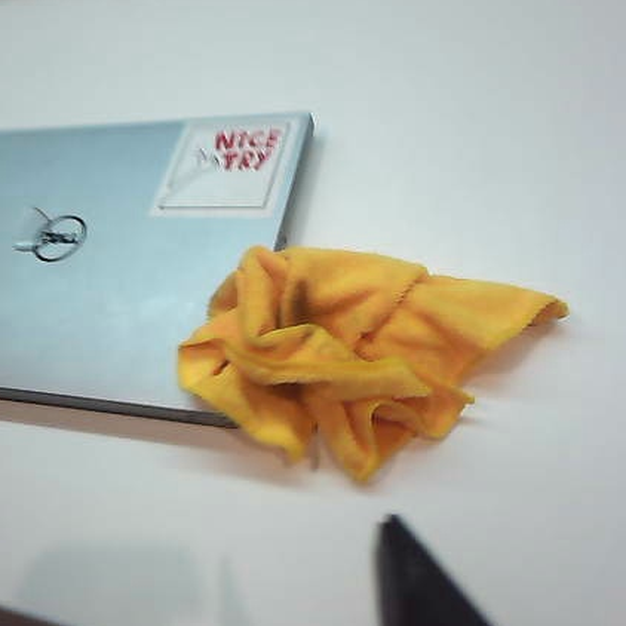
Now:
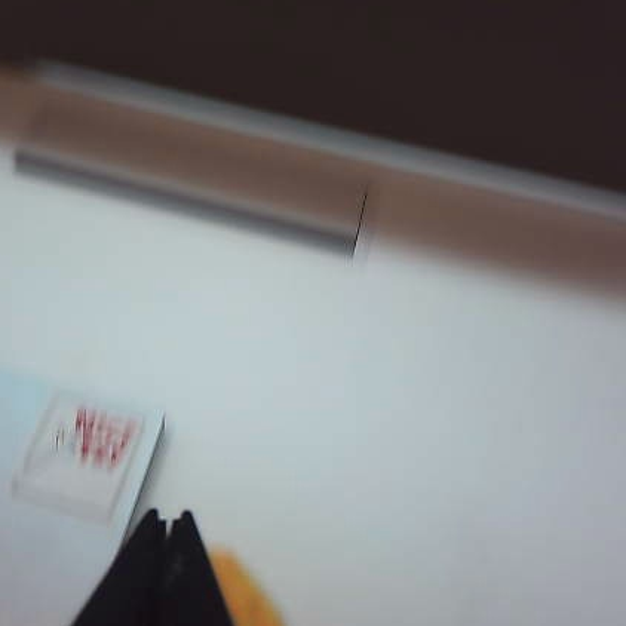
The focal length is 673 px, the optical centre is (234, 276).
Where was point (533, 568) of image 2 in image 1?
out of view
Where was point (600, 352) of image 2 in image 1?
out of view
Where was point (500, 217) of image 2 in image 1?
out of view
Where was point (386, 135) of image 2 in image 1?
out of view
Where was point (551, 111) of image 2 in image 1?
out of view
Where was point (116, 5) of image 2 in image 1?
out of view
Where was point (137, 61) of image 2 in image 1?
out of view
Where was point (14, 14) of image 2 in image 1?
out of view
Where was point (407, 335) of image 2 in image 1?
out of view
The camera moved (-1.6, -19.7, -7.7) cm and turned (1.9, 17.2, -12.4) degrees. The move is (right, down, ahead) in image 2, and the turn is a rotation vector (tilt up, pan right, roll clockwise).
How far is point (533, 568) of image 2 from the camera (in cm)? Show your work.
Same point in image 1: out of view, so can't triangulate
Depth: about 49.2 cm
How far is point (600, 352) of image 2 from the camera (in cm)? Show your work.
Same point in image 1: out of view, so can't triangulate
Depth: about 59.8 cm
